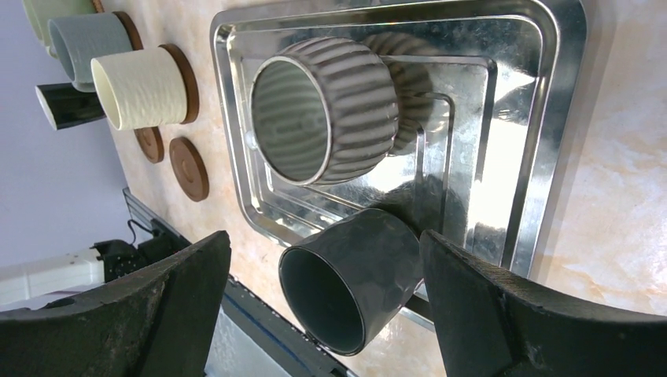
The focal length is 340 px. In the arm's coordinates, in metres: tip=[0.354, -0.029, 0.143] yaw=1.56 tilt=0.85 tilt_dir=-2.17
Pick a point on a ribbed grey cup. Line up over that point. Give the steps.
Ribbed grey cup: at (322, 96)
Going straight down, the gripper lands at: (453, 164)
Offset right in the picture ~ -0.048 m
Offset up in the picture ~ 0.048 m
Picture right, in the arm's axes = (cos(yaw), sin(yaw)) = (cos(1.56), sin(1.56)) = (0.011, 1.000)
Picture up, in the arm's axes = (-sin(yaw), cos(yaw)) = (-1.000, 0.011)
Move = offset right * picture right + offset up * picture up = -0.048 * (0.011, 1.000) + 0.048 * (-1.000, 0.011) = (-0.049, -0.047) m
New position = tip + move = (0.354, -0.029) + (-0.049, -0.047) = (0.305, -0.076) m
Length of the move = sqrt((-0.049)**2 + (-0.047)**2) = 0.068 m
Lined up before moving (within 0.02 m)? 0.068 >= 0.02, so no
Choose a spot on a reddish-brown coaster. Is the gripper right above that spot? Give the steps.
Reddish-brown coaster: at (172, 49)
Going straight down, the gripper lands at: (453, 164)
Offset right in the picture ~ -0.398 m
Offset up in the picture ~ 0.060 m
Picture right, in the arm's axes = (cos(yaw), sin(yaw)) = (cos(1.56), sin(1.56)) = (0.011, 1.000)
Picture up, in the arm's axes = (-sin(yaw), cos(yaw)) = (-1.000, 0.011)
Move = offset right * picture right + offset up * picture up = -0.398 * (0.011, 1.000) + 0.060 * (-1.000, 0.011) = (-0.064, -0.397) m
New position = tip + move = (0.354, -0.029) + (-0.064, -0.397) = (0.290, -0.426) m
Length of the move = sqrt((-0.064)**2 + (-0.397)**2) = 0.402 m
Lined up (within 0.02 m)? 0.402 >= 0.02, so no
